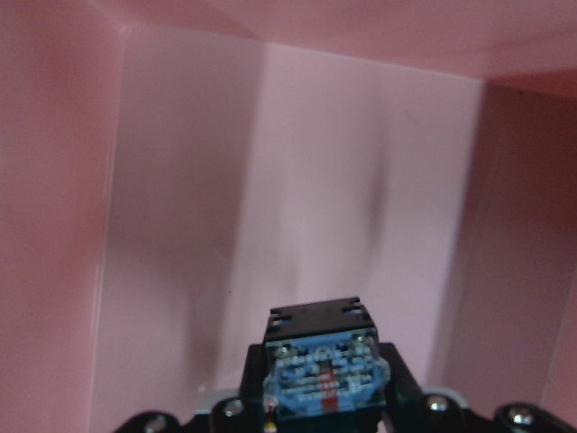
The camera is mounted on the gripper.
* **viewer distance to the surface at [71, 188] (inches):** 6.9
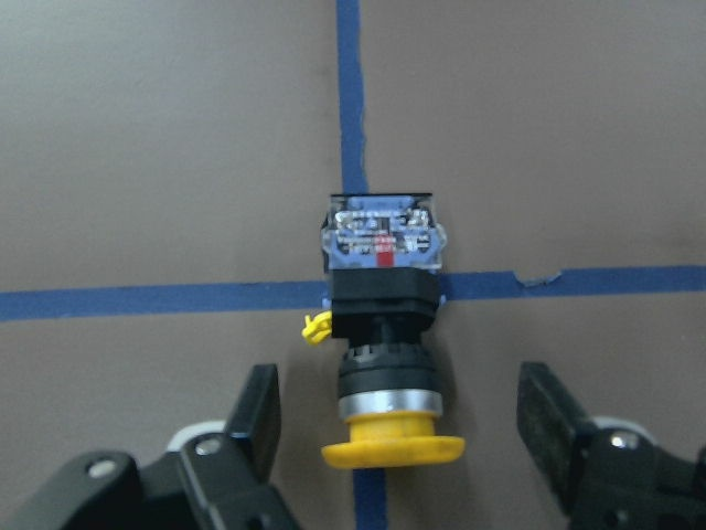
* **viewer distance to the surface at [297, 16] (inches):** 8.4
